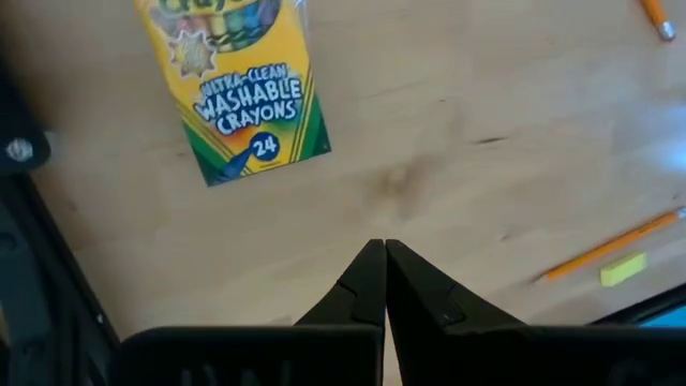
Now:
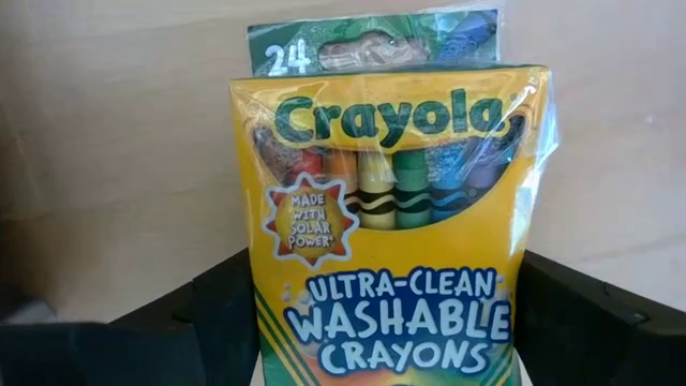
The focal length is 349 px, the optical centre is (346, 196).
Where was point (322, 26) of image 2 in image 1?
out of view
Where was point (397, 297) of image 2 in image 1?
[244, 85]
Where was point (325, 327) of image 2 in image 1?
[215, 109]
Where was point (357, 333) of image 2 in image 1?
[232, 109]
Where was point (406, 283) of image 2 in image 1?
[247, 77]
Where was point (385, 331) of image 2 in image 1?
[244, 104]
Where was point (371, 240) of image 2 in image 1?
[224, 58]
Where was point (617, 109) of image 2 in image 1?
out of view
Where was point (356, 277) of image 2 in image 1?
[222, 79]
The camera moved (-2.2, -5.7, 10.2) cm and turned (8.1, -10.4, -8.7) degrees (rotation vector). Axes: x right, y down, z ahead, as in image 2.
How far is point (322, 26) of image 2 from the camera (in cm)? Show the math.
Match in image 1: out of view, so can't triangulate
Depth by eye ≈ 9.2 cm
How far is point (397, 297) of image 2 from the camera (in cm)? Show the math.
Match in image 1: (244, 85)
Lens distortion: small
Without the rotation = (244, 85) rotated by (-8.1, 10.4, 8.7) degrees = (325, 131)
Disparity in y = 131 − 297 = -166 px
Pixels from centre = 131 − 196 = -65 px
Depth = (focal length × move down − pixels from centre × move ahead) / disparity = (349 × (-5.7) − (-65) × 10.2) / (-166) = (-1989.3 − (-663)) / (-166) = -1326.3 / (-166) = 8.0 cm
